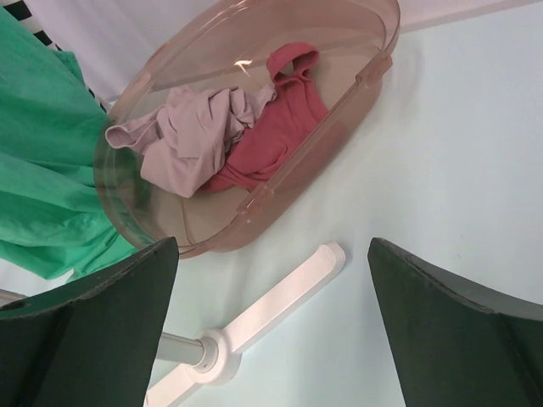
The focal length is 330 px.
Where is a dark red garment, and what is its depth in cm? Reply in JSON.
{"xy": [280, 119], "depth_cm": 45.9}
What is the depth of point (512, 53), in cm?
40.5
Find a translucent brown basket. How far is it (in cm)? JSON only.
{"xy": [254, 203], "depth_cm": 30.8}
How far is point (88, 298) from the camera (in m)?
0.08
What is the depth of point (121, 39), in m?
0.64
